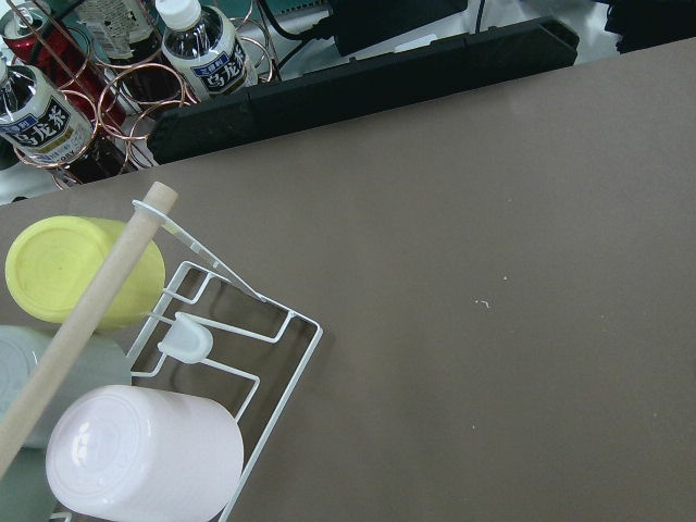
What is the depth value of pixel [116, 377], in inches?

12.1

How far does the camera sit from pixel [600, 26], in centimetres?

56.5

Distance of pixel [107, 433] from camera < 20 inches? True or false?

true

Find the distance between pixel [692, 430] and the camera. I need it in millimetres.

344

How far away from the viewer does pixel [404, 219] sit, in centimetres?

41.9

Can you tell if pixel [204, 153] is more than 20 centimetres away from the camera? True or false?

true

